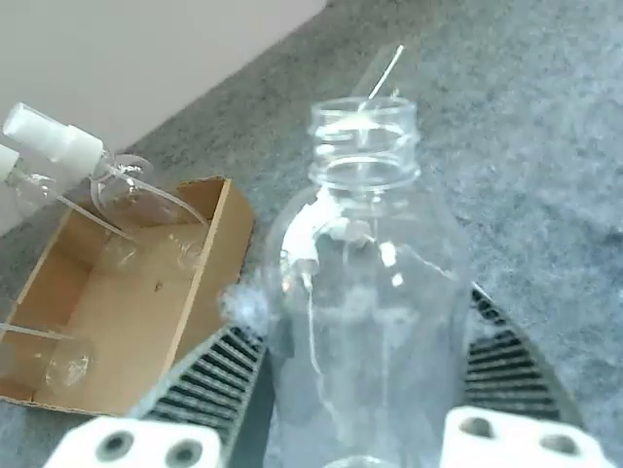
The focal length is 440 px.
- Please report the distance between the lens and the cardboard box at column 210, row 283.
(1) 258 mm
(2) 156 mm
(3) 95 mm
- (1)
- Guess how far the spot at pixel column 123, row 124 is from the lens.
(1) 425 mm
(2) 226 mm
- (1)
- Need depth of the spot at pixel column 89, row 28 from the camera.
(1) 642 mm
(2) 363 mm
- (2)
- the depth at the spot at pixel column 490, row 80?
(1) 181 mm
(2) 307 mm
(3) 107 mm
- (2)
